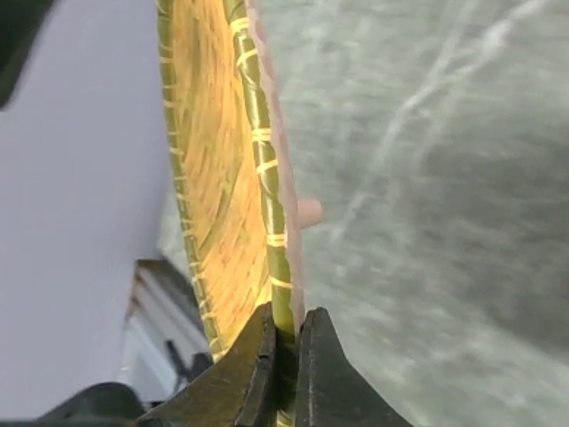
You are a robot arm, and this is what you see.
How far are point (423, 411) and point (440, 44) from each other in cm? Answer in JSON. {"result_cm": 20.7}
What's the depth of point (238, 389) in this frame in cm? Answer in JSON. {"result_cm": 9.0}
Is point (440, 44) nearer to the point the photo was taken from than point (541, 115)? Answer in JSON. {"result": false}
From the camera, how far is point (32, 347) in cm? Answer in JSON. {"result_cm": 66.2}
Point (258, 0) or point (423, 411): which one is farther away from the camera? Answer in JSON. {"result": "point (258, 0)"}
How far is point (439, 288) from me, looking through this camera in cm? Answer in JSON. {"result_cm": 31.3}
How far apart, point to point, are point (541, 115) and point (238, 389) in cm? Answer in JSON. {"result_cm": 23.3}
